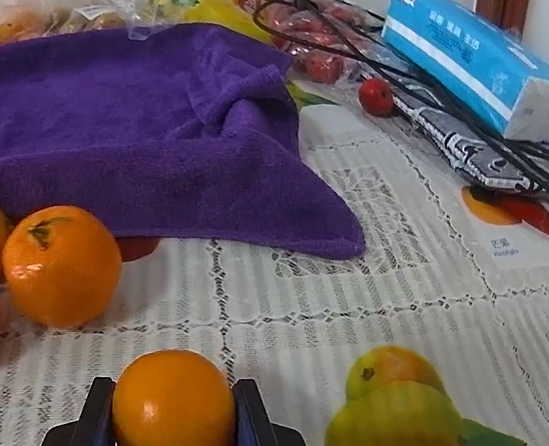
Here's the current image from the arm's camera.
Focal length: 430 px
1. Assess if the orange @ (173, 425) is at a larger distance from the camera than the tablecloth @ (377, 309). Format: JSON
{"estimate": false}
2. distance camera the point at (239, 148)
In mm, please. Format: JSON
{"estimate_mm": 175}
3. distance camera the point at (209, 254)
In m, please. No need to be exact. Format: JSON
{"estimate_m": 0.18}
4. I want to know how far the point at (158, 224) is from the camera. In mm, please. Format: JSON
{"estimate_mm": 181}
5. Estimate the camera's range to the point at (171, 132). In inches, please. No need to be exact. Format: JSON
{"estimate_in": 10}
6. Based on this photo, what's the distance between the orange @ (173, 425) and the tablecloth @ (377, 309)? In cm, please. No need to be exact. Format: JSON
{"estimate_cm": 11}
